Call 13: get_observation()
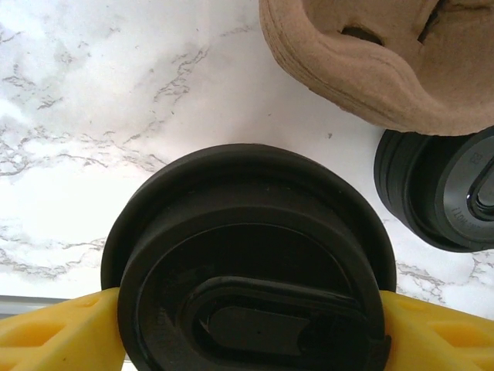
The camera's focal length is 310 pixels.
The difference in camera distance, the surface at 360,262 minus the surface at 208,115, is -0.11 meters.
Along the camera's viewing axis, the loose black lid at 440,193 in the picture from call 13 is 0.15 meters out.
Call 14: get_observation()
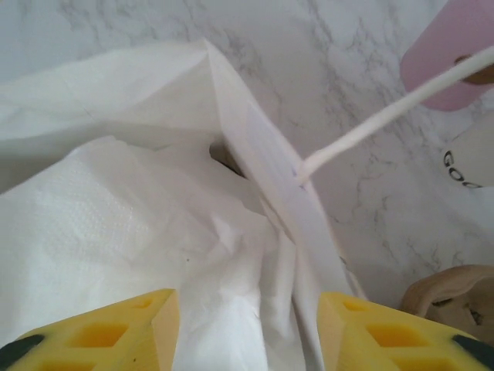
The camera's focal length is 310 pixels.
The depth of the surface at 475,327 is 0.30 meters.
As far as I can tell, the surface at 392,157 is 0.38 meters from the camera.
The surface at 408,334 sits 0.07 meters from the camera.
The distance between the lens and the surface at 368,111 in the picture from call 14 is 0.39 meters.
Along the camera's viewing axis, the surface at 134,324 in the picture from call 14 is 0.07 meters out.
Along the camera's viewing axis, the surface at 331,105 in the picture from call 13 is 0.18 meters out.
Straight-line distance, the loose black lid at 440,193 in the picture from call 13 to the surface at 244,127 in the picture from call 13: 0.11 meters.
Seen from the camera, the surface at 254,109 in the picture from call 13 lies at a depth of 0.18 meters.
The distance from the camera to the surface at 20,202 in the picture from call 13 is 0.20 meters.
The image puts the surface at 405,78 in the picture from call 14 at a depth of 0.39 meters.
